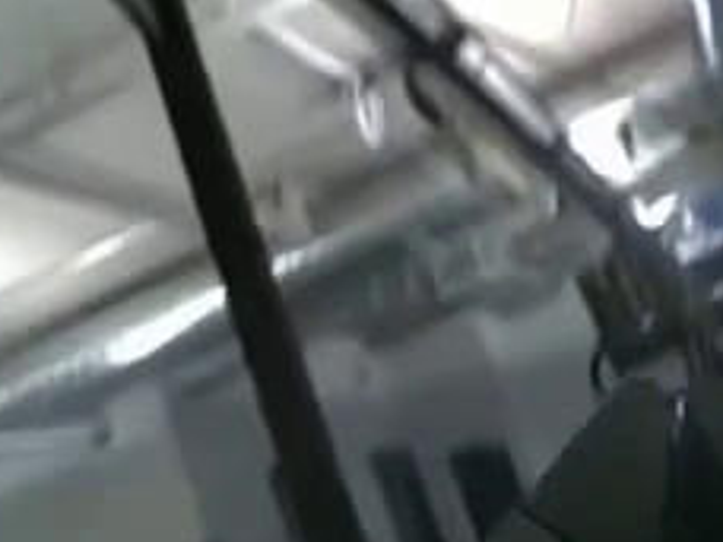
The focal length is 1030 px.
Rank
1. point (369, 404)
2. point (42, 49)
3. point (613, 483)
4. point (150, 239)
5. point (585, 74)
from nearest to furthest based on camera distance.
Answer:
point (613, 483) < point (42, 49) < point (585, 74) < point (150, 239) < point (369, 404)

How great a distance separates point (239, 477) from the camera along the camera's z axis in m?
5.028

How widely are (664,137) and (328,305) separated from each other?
1.831 metres

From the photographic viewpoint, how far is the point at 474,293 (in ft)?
17.034

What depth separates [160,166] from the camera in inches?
166.55

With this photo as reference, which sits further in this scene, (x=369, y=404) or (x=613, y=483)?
(x=369, y=404)

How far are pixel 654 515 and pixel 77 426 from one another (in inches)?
206.72

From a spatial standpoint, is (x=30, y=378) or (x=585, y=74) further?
(x=30, y=378)

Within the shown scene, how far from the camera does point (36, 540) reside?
499.1 centimetres

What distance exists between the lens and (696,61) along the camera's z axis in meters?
4.225

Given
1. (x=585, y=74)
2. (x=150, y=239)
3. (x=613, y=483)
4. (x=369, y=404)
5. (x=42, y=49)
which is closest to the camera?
(x=613, y=483)

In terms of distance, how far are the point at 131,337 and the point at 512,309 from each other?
1770mm

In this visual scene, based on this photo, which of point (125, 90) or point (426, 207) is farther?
point (426, 207)

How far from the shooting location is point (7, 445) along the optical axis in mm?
5097

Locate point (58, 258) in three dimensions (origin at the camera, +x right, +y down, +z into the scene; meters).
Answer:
(-1.199, -0.056, 4.554)

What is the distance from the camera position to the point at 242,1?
3.344 metres

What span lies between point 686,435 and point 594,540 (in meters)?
0.024

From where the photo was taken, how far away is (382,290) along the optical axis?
5219mm

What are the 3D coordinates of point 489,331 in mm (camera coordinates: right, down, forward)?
(655, 302, 5151)

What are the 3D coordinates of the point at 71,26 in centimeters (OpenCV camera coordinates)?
(-86.2, -75.2, 337.7)

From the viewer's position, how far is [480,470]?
5004mm

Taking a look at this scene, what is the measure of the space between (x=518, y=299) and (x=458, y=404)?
0.598 meters

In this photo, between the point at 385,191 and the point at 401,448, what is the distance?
4.224 feet
